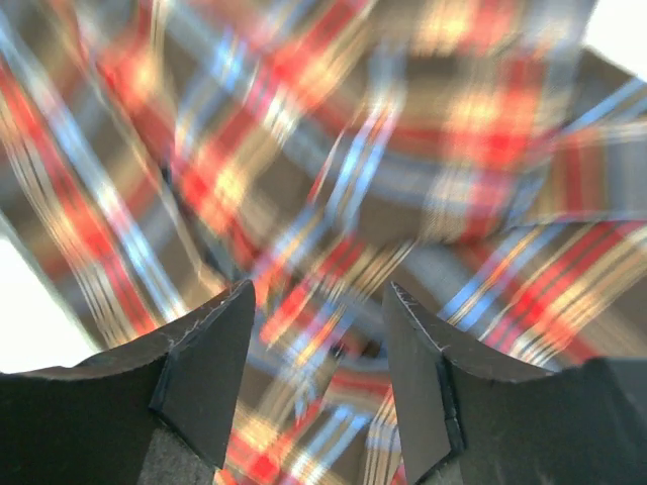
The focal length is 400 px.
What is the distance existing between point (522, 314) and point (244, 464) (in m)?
0.226

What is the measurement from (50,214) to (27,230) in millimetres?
27

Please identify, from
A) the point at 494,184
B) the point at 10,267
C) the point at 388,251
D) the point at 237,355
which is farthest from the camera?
the point at 10,267

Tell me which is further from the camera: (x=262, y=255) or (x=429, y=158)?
(x=262, y=255)

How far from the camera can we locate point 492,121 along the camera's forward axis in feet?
0.783

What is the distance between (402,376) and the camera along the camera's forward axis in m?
0.112

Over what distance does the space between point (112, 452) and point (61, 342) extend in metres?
0.366

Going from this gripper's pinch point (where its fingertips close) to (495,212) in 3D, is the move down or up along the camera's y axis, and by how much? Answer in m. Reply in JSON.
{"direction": "up", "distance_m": 0.035}

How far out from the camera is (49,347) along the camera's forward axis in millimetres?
358

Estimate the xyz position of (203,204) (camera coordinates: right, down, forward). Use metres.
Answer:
(-0.100, -0.027, 0.309)

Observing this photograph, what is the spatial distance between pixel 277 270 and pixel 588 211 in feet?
0.700

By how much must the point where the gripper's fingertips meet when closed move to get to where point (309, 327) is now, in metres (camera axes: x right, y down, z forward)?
(-0.009, 0.039, 0.112)

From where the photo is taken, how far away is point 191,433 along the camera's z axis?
0.288ft

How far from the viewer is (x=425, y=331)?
95mm

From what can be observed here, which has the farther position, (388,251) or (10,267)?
(10,267)

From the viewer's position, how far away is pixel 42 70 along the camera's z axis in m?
0.341

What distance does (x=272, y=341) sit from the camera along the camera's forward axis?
0.888 ft

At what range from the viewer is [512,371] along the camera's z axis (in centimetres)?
6.7

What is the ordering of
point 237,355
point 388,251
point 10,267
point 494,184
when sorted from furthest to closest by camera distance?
point 10,267 > point 388,251 > point 494,184 > point 237,355

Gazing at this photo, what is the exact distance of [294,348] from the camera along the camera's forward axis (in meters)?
0.266

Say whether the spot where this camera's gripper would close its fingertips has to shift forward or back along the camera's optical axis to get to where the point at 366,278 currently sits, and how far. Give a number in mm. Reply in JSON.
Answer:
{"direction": "forward", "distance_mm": 128}

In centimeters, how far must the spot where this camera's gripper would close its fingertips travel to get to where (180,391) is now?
7.3

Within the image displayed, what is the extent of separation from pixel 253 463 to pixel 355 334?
13.0cm

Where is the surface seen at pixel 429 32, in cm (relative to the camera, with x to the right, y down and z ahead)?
(6.5, -14.0, 26.6)

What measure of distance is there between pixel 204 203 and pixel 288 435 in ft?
0.604

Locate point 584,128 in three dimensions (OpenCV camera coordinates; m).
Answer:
(0.160, -0.070, 0.249)
